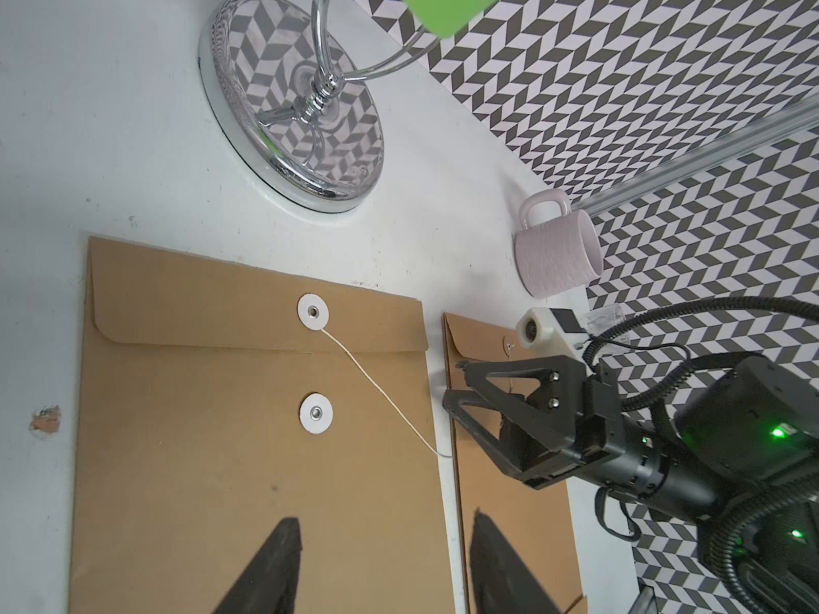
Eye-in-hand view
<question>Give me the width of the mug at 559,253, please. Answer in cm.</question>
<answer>11.4 centimetres</answer>
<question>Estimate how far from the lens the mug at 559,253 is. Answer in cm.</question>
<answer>45.2 centimetres</answer>
